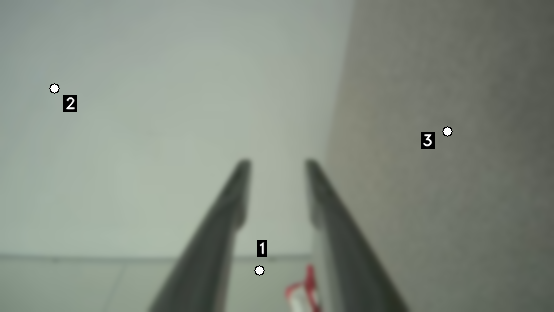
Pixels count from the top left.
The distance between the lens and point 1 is 111.3 cm.
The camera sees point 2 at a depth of 56.0 cm.
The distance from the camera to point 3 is 14.5 cm.
